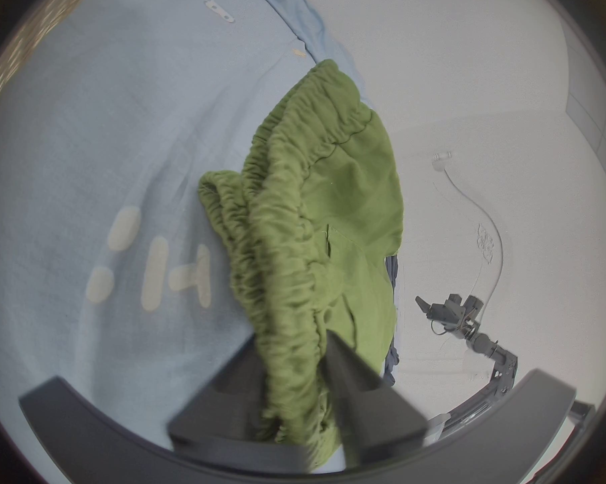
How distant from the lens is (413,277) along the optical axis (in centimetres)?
88.6

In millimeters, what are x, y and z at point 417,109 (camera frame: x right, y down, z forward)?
(1028, -1170, 1132)

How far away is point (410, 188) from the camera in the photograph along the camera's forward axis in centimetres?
107.4

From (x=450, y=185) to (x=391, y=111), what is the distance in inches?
34.03

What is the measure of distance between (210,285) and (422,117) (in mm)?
1981

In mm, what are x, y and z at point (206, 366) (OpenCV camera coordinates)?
(-44, 58, 62)

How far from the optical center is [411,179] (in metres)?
1.088

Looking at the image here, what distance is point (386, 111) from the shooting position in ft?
4.024

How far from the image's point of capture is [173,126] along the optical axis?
5.9 centimetres

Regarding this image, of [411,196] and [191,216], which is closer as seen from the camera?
[191,216]

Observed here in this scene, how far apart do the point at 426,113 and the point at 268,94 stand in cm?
185.2

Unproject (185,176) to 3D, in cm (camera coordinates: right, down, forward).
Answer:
(-5.3, -3.0, 6.6)

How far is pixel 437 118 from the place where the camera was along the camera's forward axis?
115.9 centimetres

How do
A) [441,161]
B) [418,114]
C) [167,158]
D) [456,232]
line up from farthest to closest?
[418,114], [441,161], [456,232], [167,158]

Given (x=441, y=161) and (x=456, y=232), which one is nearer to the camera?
(x=456, y=232)

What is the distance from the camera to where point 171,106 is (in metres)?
0.057

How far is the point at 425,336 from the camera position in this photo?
28.88 inches

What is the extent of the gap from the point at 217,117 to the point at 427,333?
1111 millimetres

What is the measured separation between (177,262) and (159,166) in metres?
0.041

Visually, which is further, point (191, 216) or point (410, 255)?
point (410, 255)

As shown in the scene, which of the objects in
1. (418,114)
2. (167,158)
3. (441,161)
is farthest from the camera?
(418,114)

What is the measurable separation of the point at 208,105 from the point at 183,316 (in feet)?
0.366

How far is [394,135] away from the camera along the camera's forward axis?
4.613ft
